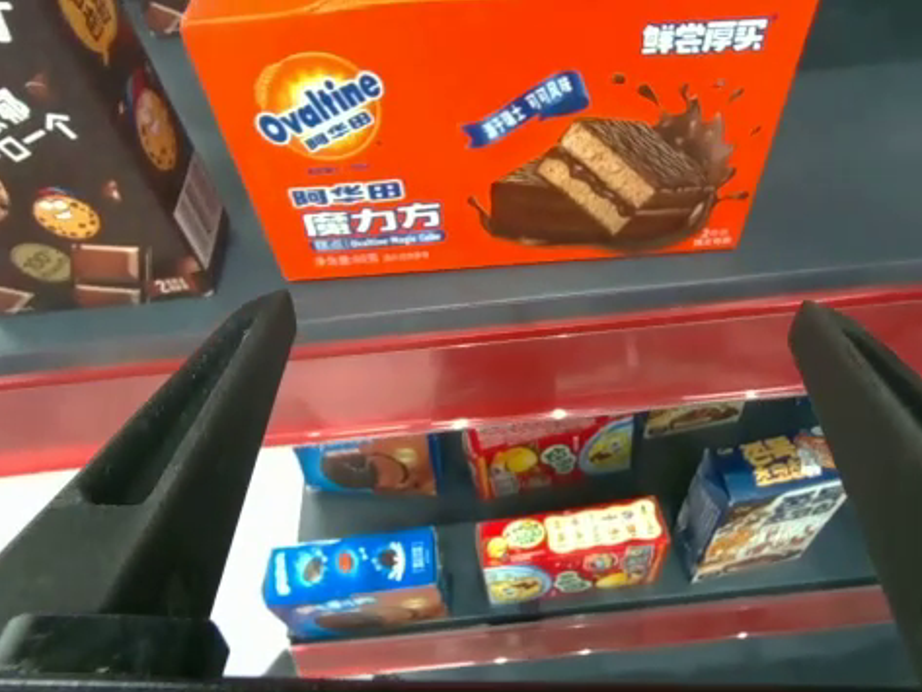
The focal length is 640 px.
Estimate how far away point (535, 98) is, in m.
0.162
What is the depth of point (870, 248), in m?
0.206
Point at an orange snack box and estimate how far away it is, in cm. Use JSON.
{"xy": [593, 548], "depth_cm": 40.8}
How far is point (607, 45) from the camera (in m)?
0.153
